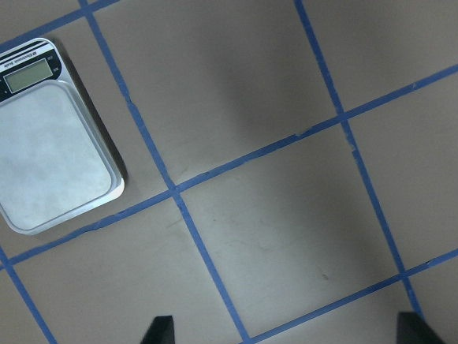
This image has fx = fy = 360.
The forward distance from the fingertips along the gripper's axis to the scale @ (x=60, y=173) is 280 millimeters.
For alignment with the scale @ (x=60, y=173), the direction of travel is left.
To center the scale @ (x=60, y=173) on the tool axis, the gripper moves 244 millimeters to the left and 49 millimeters up.
